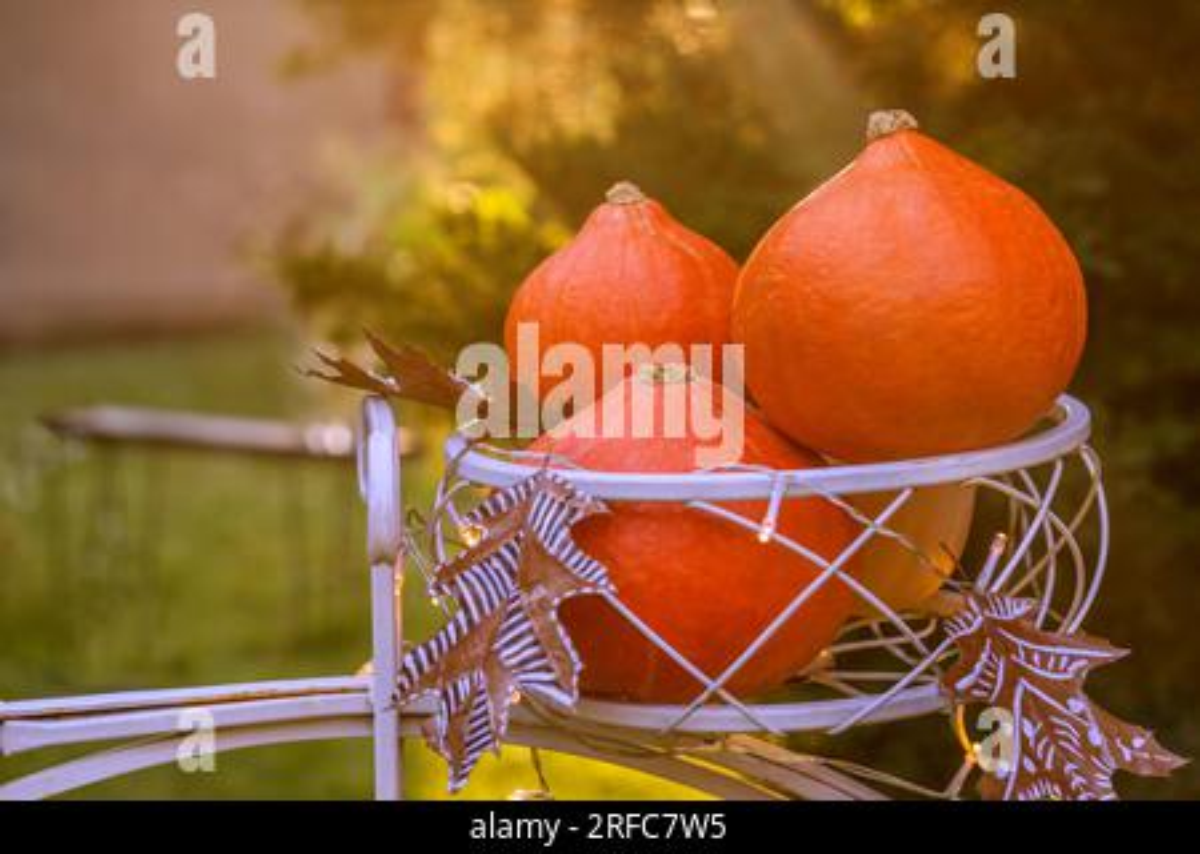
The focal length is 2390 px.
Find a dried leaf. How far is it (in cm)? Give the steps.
Location: (1044, 705)
Edge pixels: (964, 599), (1116, 796)
Apparent size = sqrt((1116 - 964)**2 + (796 - 599)**2) = 249 px
True size ~ 11.7 cm
Depth = focal length * true size / apparent size = 2390 * 11.7 / 249 = 112.3 cm
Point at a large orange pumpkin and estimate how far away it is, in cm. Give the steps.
Location: (910, 305)
Edge pixels: (748, 348), (1076, 262)
Apparent size = sqrt((1076 - 748)**2 + (348 - 262)**2) = 339 px
True size ~ 16.5 cm
Depth = focal length * true size / apparent size = 2390 * 16.5 / 339 = 116.3 cm
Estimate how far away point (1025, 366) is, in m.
1.163
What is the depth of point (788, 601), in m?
1.156
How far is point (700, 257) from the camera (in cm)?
130.8
